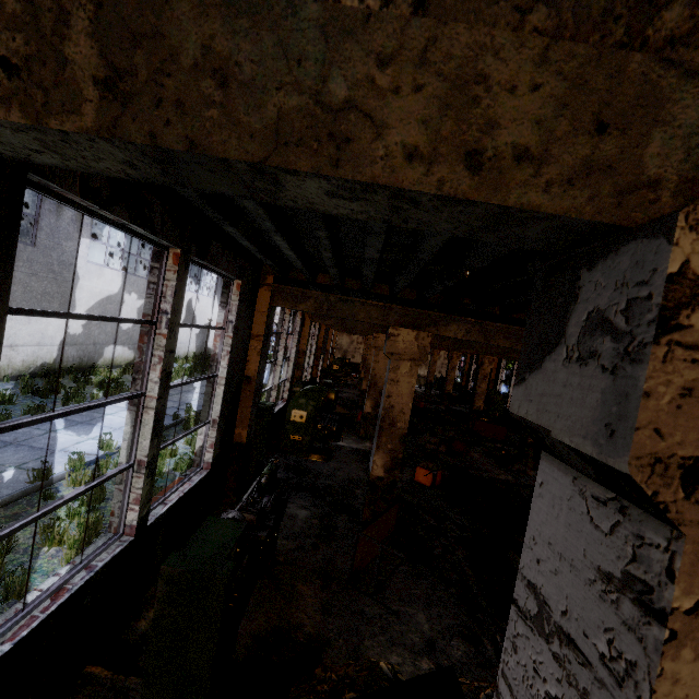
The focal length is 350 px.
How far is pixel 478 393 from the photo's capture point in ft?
61.1

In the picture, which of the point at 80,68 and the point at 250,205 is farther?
the point at 250,205

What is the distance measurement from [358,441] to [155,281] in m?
9.89

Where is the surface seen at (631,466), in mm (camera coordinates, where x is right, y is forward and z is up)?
(564, 698, -235)

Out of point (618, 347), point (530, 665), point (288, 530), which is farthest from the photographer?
point (288, 530)

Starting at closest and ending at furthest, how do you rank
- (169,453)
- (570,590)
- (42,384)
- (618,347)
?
(618,347) → (570,590) → (169,453) → (42,384)

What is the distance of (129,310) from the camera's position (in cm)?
1838

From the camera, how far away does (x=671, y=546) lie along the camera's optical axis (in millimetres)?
726

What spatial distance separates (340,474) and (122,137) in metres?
9.18

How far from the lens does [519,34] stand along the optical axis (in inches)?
27.7

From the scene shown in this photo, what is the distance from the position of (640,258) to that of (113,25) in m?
1.25

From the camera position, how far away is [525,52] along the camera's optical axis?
28.1 inches

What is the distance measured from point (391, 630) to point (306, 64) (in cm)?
562

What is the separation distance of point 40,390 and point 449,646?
43.8ft

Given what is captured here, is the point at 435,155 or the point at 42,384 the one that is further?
the point at 42,384

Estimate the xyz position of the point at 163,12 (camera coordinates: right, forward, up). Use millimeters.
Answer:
(-394, 739, 712)

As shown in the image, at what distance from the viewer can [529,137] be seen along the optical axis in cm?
77

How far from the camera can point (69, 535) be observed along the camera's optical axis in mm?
4922

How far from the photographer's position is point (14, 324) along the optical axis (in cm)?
1239

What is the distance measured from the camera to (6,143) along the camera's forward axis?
0.99 metres

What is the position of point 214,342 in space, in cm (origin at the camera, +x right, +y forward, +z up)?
(-221, 573, 12)

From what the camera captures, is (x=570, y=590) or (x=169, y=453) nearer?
(x=570, y=590)

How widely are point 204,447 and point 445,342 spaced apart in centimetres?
931
